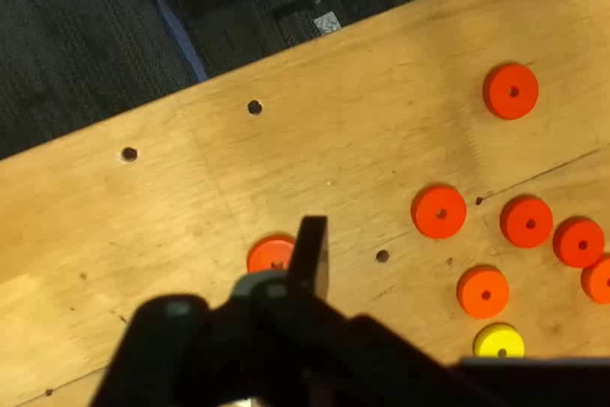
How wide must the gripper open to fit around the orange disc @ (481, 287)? 38 millimetres
